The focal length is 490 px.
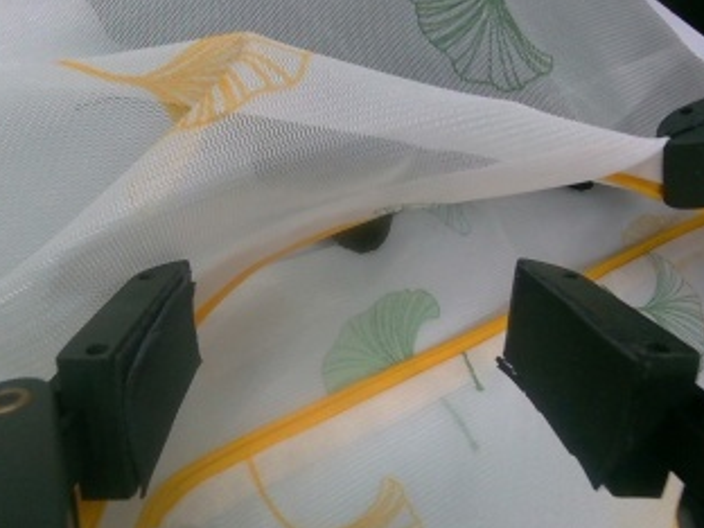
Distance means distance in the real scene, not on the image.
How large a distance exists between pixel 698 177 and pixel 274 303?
4.93 inches

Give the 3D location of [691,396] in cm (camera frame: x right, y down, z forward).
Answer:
(4.5, 1.8, 7.0)

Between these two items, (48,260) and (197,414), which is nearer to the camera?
(48,260)

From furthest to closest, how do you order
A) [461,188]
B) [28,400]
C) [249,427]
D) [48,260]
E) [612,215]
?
1. [612,215]
2. [249,427]
3. [461,188]
4. [48,260]
5. [28,400]

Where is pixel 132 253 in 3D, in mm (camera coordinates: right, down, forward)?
(-44, -2, 94)

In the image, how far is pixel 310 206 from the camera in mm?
109

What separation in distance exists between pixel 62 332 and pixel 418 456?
10.8cm

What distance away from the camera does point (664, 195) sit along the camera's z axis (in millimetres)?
146

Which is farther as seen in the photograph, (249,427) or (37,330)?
(249,427)

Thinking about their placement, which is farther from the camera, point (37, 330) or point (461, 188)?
point (461, 188)

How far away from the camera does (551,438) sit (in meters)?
0.17

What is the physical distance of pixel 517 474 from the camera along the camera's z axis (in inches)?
6.36

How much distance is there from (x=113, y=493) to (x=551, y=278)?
3.12 inches

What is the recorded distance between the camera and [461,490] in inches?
6.00

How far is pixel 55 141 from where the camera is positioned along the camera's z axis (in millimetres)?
120

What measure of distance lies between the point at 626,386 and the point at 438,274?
0.12 meters

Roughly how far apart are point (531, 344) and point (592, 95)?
137 millimetres

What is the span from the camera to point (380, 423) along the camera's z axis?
153 millimetres

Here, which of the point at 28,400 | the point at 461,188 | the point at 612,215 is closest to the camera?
the point at 28,400

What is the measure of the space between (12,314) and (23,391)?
0.04 metres

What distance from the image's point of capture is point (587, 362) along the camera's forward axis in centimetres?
7.7

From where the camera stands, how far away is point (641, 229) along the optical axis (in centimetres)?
24.0

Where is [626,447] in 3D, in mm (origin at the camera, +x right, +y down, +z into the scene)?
(37, 25, 71)
